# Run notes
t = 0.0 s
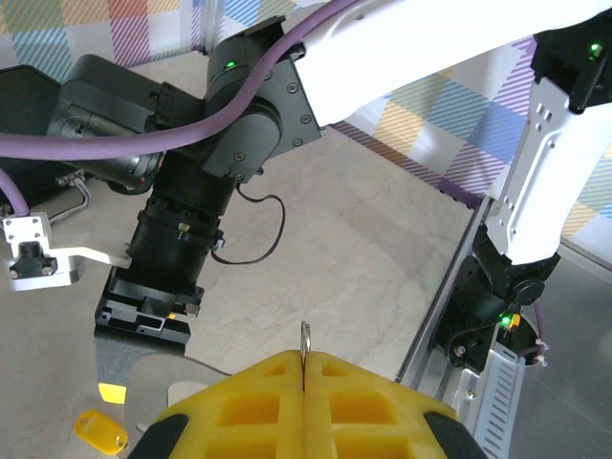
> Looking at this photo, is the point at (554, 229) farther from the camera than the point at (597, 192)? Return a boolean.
False
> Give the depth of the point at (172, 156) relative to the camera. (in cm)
23.7
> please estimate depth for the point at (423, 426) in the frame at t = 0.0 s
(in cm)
6.0
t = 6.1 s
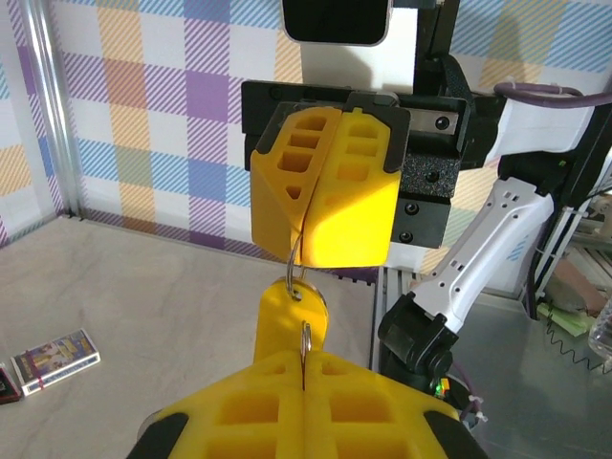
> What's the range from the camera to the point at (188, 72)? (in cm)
72.1
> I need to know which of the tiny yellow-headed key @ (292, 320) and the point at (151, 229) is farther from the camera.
point at (151, 229)
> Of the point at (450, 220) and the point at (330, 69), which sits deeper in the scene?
point at (450, 220)
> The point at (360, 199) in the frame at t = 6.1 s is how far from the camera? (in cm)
11.0
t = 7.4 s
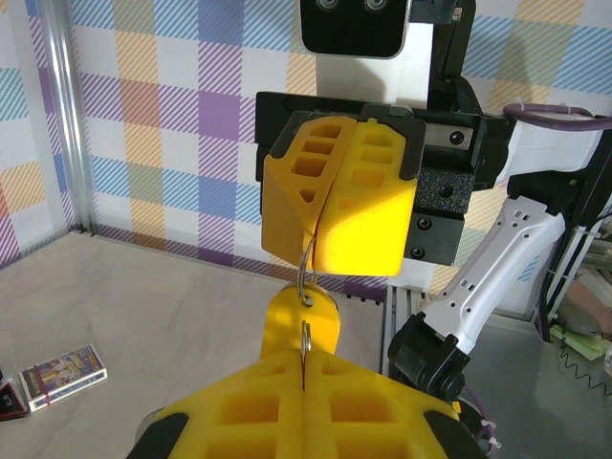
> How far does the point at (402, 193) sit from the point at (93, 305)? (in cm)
67.4
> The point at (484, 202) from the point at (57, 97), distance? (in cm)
87.7
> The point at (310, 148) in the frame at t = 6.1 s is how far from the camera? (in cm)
12.6
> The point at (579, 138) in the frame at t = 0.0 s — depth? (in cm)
29.4
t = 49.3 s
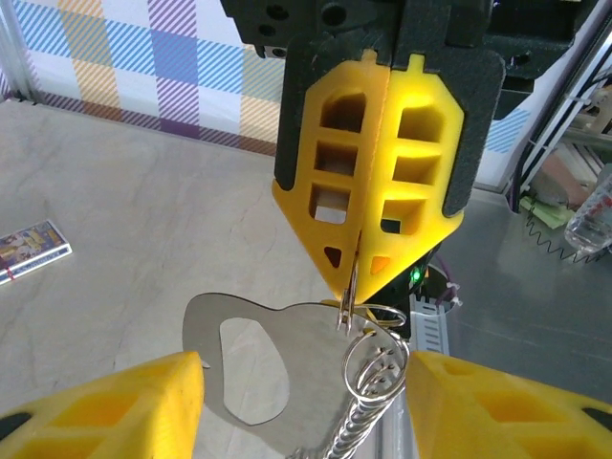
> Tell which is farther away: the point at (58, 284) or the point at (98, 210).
point at (98, 210)
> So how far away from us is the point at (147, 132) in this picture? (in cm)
72.8
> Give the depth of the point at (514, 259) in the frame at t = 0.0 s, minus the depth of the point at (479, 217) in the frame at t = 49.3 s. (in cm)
-28.1
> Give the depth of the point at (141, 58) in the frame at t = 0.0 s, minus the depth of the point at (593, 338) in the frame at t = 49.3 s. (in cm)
28.2
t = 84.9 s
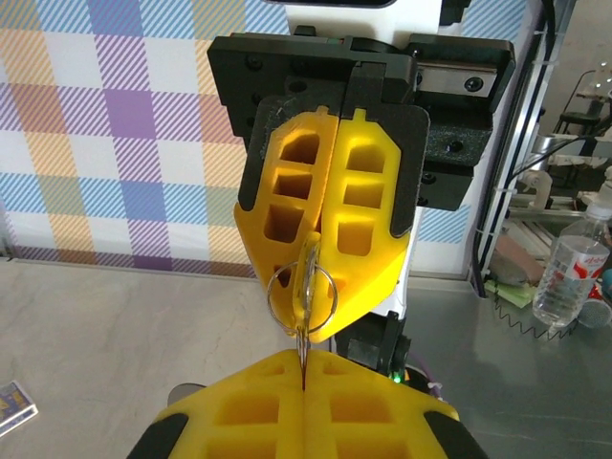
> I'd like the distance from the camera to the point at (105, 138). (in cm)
72.4
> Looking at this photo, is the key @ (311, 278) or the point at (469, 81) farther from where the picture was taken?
point at (469, 81)
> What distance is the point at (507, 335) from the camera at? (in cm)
64.1
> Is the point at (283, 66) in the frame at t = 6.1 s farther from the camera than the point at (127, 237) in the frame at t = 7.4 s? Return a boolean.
False
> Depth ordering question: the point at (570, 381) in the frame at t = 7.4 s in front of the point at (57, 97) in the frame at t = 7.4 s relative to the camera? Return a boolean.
True
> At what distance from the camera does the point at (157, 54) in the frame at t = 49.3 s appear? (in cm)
71.5
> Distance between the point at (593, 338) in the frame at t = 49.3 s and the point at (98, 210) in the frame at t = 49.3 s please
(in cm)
73.3
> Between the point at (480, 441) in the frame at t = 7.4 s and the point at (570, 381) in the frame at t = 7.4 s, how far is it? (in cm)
23.8
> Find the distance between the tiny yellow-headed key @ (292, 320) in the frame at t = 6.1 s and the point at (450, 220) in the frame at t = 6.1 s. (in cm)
70.6
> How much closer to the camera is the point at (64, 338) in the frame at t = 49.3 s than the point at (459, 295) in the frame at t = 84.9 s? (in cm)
32.9
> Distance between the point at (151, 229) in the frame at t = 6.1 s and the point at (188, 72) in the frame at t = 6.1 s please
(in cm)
38.6
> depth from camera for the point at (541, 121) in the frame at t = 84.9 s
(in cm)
66.9
